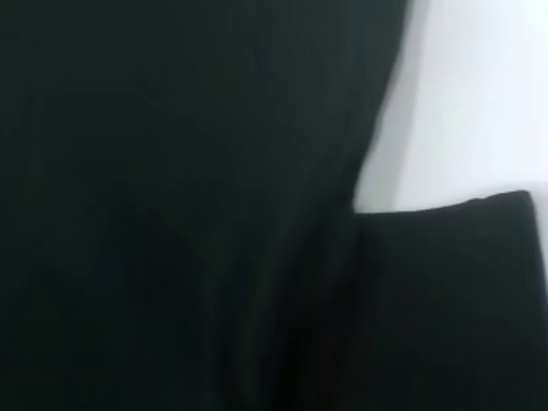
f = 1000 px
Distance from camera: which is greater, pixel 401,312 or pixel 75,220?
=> pixel 75,220
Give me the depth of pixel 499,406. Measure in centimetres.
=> Its depth is about 23.2 cm.
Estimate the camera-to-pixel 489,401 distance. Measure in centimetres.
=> Somewhere near 23.3 cm.
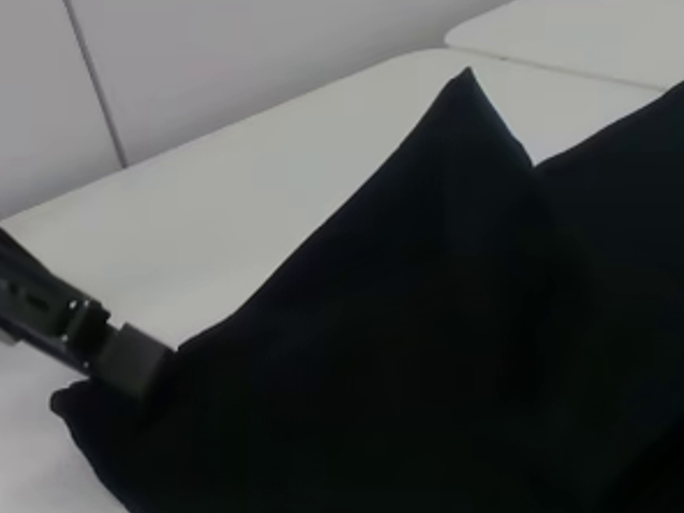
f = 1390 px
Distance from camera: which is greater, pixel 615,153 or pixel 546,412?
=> pixel 615,153
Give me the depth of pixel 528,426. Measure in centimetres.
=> Its depth is about 43.5 cm.
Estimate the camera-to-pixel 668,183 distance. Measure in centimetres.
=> Somewhere near 57.1 cm.
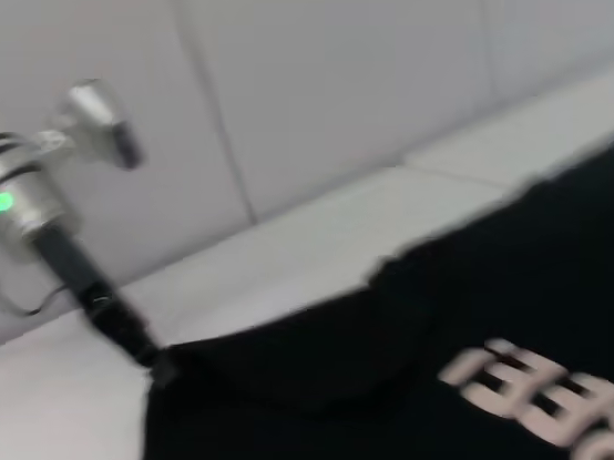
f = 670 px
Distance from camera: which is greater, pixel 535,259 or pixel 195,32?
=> pixel 195,32
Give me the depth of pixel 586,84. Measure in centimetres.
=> Its depth is about 93.8 cm.
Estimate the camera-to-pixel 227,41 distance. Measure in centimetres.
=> Somewhere near 78.0 cm.
